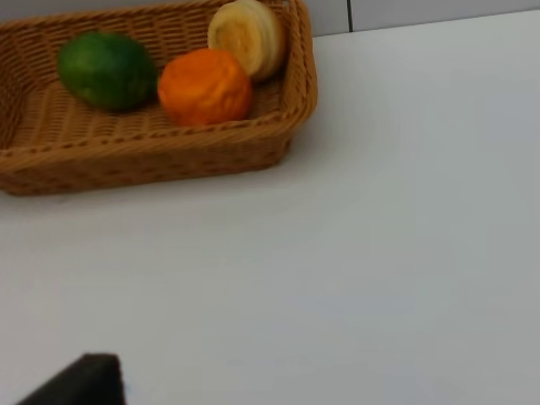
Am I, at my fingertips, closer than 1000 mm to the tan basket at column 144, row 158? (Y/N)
Y
